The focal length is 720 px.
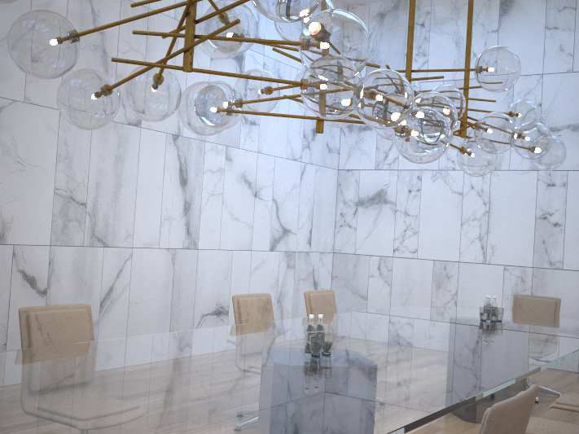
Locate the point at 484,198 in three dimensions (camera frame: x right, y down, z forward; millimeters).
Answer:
(2602, -251, 9539)

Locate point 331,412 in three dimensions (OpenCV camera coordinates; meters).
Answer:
(0.15, 0.73, 2.68)

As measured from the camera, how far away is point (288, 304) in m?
9.91

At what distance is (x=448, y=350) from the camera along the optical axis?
4.38 meters

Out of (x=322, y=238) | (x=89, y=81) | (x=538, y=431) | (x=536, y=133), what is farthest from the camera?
(x=322, y=238)

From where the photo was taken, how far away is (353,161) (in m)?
10.7

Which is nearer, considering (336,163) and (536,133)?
(536,133)

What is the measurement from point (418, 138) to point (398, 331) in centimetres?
211

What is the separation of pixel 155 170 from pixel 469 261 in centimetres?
440

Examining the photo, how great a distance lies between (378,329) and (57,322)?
88.0 inches

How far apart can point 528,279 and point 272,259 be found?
3326mm

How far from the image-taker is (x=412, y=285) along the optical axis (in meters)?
10.1

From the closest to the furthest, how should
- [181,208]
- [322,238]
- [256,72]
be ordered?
[256,72] < [181,208] < [322,238]

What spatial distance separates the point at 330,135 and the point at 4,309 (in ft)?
18.4

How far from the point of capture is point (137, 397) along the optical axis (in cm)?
277

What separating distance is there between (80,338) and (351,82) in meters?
2.31

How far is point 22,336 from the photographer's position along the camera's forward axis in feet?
13.2

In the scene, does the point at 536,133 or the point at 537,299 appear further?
the point at 537,299

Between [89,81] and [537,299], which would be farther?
[537,299]

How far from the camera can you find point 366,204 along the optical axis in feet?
34.6

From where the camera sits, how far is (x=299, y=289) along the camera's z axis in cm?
1011

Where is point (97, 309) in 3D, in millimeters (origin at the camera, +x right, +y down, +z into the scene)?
(-1884, 912, 7202)

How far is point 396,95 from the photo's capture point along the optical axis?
3.26 metres
